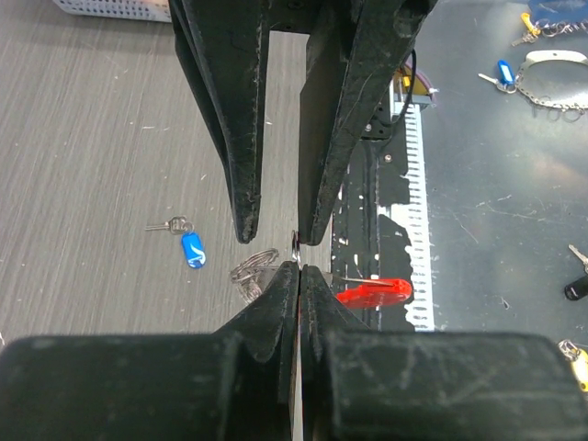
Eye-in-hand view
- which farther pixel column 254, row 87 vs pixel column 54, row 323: Pixel column 54, row 323
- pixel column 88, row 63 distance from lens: 60.3 centimetres
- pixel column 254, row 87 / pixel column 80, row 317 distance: 45.7 centimetres
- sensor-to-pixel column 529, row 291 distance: 49.5 centimetres
